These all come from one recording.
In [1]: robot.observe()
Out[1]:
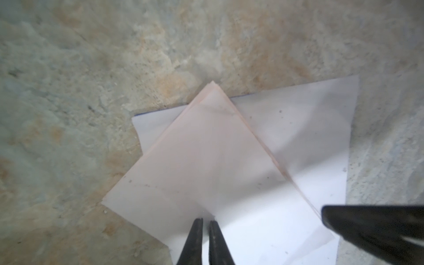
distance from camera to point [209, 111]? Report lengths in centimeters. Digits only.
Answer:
8.0
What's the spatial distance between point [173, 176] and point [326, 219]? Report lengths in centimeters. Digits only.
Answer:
8.0
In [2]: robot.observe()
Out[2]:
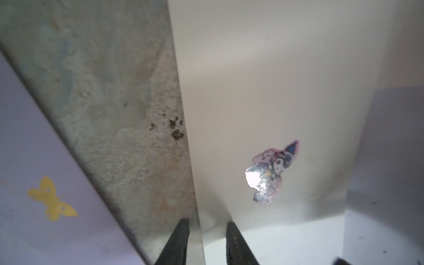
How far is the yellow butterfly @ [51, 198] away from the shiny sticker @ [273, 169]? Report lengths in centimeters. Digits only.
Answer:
12.6
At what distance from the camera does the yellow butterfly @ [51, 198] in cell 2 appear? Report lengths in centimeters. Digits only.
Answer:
8.2
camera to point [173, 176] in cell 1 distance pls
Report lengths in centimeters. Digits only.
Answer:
8.6
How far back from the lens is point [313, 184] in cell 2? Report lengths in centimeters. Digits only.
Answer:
9.2
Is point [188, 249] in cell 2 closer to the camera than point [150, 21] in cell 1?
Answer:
no
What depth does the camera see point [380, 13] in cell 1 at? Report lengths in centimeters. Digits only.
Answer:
7.8
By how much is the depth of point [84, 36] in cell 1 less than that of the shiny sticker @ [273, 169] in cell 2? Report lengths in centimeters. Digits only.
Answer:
2.1
